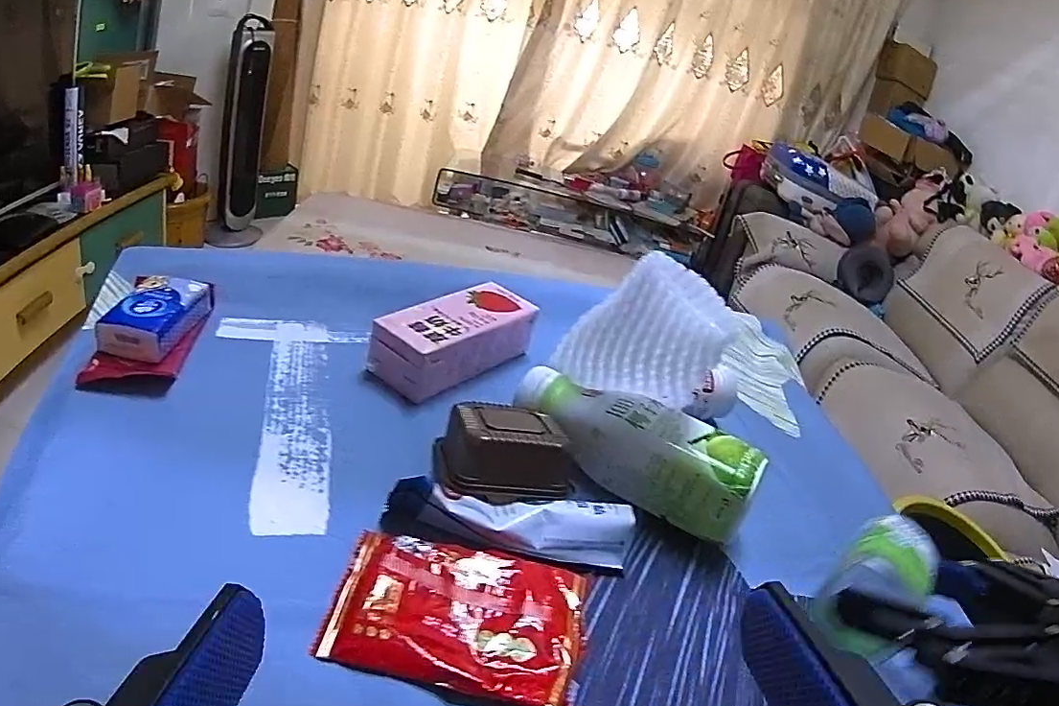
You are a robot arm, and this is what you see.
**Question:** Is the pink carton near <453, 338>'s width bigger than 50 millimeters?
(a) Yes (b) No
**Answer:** a

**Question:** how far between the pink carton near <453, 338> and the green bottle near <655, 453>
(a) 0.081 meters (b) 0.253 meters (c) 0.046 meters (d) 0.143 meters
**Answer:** d

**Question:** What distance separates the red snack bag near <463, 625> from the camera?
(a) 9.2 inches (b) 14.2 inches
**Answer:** a

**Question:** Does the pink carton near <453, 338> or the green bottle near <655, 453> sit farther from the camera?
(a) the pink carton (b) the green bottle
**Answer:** a

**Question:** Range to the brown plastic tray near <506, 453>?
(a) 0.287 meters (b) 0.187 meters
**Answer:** a

